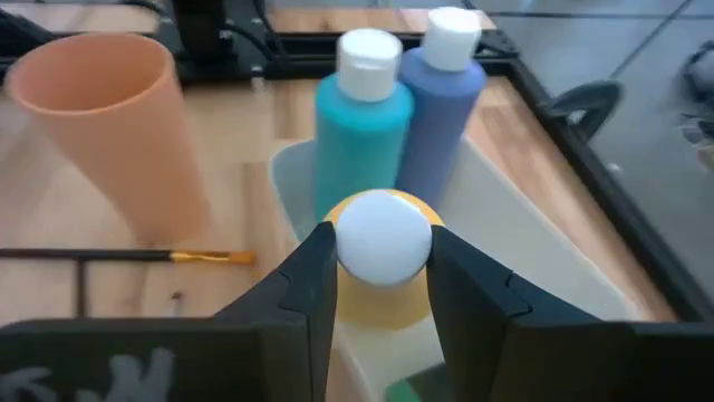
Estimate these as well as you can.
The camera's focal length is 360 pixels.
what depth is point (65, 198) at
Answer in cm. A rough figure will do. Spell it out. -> twenty-nine centimetres
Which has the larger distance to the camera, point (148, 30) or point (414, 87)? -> point (148, 30)
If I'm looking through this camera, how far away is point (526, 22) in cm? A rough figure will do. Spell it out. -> two hundred fifty-five centimetres
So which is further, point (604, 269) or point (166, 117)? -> point (604, 269)
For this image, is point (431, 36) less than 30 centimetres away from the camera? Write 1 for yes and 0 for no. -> 1
